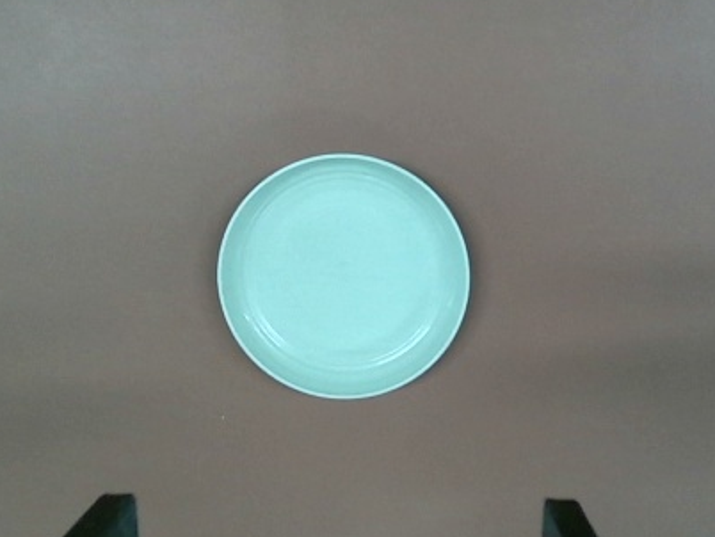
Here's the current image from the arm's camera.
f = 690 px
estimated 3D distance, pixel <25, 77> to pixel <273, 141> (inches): 8
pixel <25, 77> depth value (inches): 22
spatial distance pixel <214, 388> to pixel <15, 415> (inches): 7
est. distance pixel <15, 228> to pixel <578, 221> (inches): 18
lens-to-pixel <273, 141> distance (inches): 22
